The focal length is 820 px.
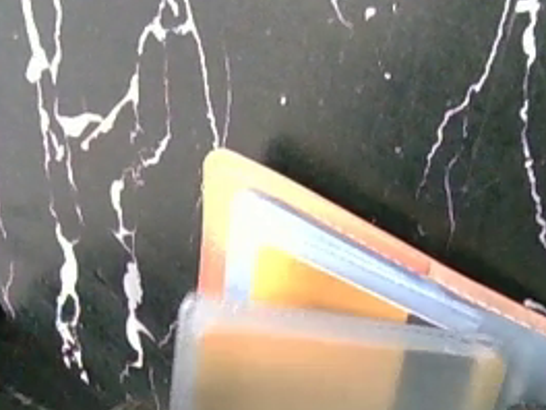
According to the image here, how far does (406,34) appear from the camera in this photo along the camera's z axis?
0.147 m

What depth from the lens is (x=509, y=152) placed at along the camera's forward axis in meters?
0.137

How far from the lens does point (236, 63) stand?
18.1 centimetres

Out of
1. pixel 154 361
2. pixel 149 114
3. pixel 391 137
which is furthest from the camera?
pixel 154 361

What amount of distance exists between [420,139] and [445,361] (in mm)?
41

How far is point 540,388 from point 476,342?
1.4cm

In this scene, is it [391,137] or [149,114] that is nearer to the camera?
[391,137]

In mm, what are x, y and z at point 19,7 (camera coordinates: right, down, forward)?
(-68, -52, 240)

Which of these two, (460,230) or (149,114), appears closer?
(460,230)

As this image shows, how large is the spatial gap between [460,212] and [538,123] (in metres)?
0.023

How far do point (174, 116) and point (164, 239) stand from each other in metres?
0.034

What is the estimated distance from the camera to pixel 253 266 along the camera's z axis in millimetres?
171

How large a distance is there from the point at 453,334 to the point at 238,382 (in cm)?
3.8

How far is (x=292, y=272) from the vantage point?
0.540 feet

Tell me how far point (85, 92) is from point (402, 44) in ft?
0.347

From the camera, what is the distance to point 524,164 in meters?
0.135

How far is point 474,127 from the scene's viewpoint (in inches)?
5.55

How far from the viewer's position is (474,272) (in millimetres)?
148

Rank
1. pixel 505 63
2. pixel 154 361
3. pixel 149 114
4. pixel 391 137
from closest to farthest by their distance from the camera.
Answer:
pixel 505 63, pixel 391 137, pixel 149 114, pixel 154 361

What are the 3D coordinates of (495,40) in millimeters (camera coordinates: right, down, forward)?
(36, -27, 134)

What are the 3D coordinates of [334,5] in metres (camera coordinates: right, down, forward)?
(0.012, -0.037, 0.158)

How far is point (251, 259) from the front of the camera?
6.76 inches

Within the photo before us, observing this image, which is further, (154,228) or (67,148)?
(67,148)
